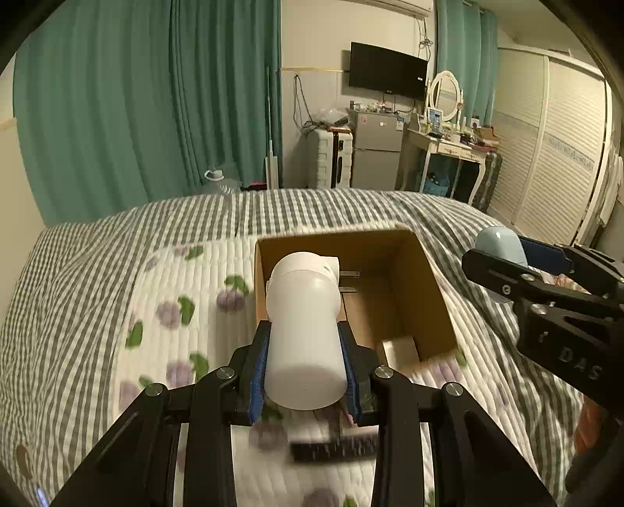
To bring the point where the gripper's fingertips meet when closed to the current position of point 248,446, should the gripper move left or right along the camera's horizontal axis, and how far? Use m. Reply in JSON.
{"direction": "left", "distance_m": 0.061}

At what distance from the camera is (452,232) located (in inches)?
16.64

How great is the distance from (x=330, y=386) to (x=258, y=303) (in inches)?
6.51

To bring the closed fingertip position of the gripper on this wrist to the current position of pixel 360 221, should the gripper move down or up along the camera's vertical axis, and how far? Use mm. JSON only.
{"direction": "up", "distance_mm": 131}

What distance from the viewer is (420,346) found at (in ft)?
0.957

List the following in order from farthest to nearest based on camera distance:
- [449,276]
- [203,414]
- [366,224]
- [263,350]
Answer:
[366,224], [449,276], [263,350], [203,414]

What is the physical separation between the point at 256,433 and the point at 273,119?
7.024ft

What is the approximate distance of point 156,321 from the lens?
0.298 m

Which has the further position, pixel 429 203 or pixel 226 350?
pixel 429 203

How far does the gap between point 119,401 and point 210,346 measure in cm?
15.4

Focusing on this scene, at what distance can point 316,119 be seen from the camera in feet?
5.621

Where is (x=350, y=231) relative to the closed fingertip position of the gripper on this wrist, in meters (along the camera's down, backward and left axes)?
(-0.080, -0.172, -0.062)

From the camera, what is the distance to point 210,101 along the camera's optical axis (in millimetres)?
1587

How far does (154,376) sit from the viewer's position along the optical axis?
0.245m

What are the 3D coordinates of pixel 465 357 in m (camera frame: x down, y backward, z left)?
(0.135, -0.280, -0.243)

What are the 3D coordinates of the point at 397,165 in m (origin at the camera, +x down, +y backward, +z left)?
(-0.829, -1.723, -0.774)

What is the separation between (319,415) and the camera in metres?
0.261

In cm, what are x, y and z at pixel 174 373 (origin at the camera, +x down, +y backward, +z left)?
(14.0, -26.1, 16.9)

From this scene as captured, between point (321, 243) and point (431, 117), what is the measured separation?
2.076 meters

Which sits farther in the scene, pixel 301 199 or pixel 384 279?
pixel 301 199

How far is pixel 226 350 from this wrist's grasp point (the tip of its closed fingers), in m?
0.217

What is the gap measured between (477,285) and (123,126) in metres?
1.625

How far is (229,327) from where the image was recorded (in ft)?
1.074

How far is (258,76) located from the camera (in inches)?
59.24

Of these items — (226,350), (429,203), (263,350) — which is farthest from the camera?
(429,203)

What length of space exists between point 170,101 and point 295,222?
193.5cm

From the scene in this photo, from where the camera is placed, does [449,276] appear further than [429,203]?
No
